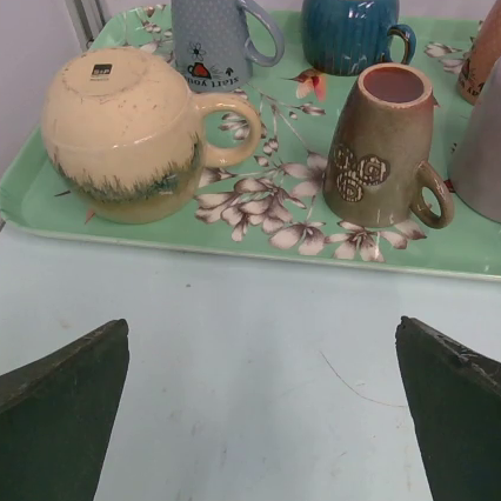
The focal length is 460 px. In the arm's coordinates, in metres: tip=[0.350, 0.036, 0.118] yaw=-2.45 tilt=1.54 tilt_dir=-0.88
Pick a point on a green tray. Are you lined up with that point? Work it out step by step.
Green tray: pixel (260, 208)
Going straight down, the gripper lands at: (271, 441)
Gap right in the picture ≈ -0.006 m
Gap up in the picture ≈ 0.157 m
Picture right, in the arm's axes = (cos(yaw), sin(yaw)) = (cos(-2.45), sin(-2.45)) = (-0.770, -0.638)
Picture up, in the arm's axes = (-sin(yaw), cos(yaw)) = (0.638, -0.770)
Move = gap right * picture right + gap up * picture up = -0.006 * (-0.770, -0.638) + 0.157 * (0.638, -0.770) = (0.105, -0.117) m
Goal = tip + move = (0.350, 0.036) + (0.105, -0.117) = (0.455, -0.081) m
Length of the move = sqrt(0.105^2 + (-0.117)^2) = 0.157 m
Lined up (within 0.02 m)? 0.157 >= 0.02, so no
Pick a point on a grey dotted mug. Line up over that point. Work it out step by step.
Grey dotted mug: pixel (215, 51)
Going straight down, the gripper lands at: (271, 441)
Gap right in the picture ≈ -0.041 m
Gap up in the picture ≈ 0.297 m
Picture right, in the arm's axes = (cos(yaw), sin(yaw)) = (cos(-2.45), sin(-2.45)) = (-0.770, -0.638)
Picture up, in the arm's axes = (-sin(yaw), cos(yaw)) = (0.638, -0.770)
Move = gap right * picture right + gap up * picture up = -0.041 * (-0.770, -0.638) + 0.297 * (0.638, -0.770) = (0.221, -0.203) m
Goal = tip + move = (0.350, 0.036) + (0.221, -0.203) = (0.571, -0.167) m
Length of the move = sqrt(0.221^2 + (-0.203)^2) = 0.300 m
Lined up already (within 0.02 m)? 0.300 >= 0.02, so no
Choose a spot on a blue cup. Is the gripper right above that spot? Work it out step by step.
Blue cup: pixel (349, 27)
Going straight down, the gripper lands at: (271, 441)
Gap right in the picture ≈ 0.068 m
Gap up in the picture ≈ 0.316 m
Picture right, in the arm's axes = (cos(yaw), sin(yaw)) = (cos(-2.45), sin(-2.45)) = (-0.770, -0.638)
Picture up, in the arm's axes = (-sin(yaw), cos(yaw)) = (0.638, -0.770)
Move = gap right * picture right + gap up * picture up = 0.068 * (-0.770, -0.638) + 0.316 * (0.638, -0.770) = (0.149, -0.287) m
Goal = tip + move = (0.350, 0.036) + (0.149, -0.287) = (0.499, -0.251) m
Length of the move = sqrt(0.149^2 + (-0.287)^2) = 0.323 m
Lined up (within 0.02 m)? 0.323 >= 0.02, so no
